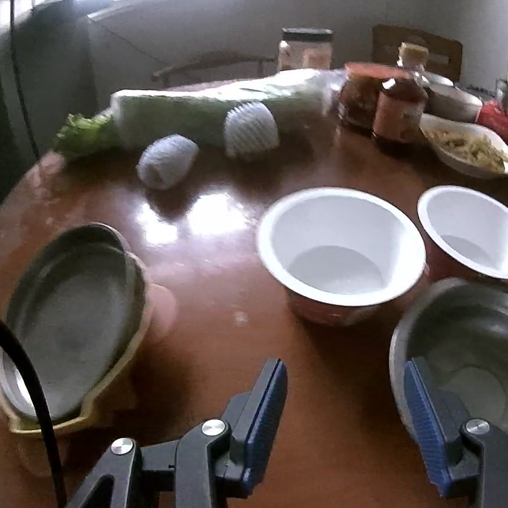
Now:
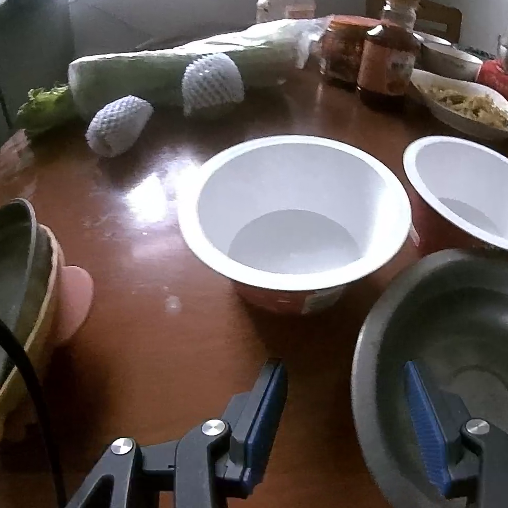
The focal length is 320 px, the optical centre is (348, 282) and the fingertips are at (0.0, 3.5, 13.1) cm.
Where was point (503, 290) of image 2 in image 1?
[494, 308]
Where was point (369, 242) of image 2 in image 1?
[392, 272]
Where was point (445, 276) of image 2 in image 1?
[450, 297]
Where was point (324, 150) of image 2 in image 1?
[357, 200]
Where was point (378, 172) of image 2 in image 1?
[399, 219]
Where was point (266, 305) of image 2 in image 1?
[318, 318]
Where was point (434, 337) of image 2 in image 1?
[443, 343]
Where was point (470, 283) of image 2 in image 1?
[469, 302]
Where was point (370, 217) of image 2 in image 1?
[393, 254]
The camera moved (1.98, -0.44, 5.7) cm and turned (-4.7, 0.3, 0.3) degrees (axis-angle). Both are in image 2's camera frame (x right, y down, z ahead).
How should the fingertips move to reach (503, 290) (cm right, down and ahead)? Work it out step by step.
Match in image 1: (494, 308)
Lens distortion: too large to triangulate
Depth by eye ≈ 15.6 cm
Right of the camera ≈ 8.2 cm
Down from the camera ≈ 0.4 cm
Offset = (right, down, depth) − fingertips = (8.2, 0.4, 15.6) − (0.0, 3.5, 13.1) = (8.2, -3.1, 2.5) cm
Would the fingertips close on that exact spot? no
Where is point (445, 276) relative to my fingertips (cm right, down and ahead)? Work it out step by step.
Match in image 1: (450, 297)
Lens distortion: small
Without the rotation = (450, 297) rotated by (4.7, -0.3, -0.3) degrees = (448, 270)
Disparity in y = 270 − 276 = -6 px, too small to triangulate
Depth by eye ≈ 14.4 cm
Right of the camera = (x − centre x) × depth ÷ focal length = (445 − 348) × 14.4 ÷ 320 = 4.4 cm
Down from the camera = (y − centre y) × depth ÷ focal length = (276 − 282) × 14.4 ÷ 320 = -0.3 cm
Offset = (right, down, depth) − fingertips = (4.4, -0.3, 14.4) − (0.0, 3.5, 13.1) = (4.4, -3.8, 1.3) cm
Would the fingertips close on that exact spot? no
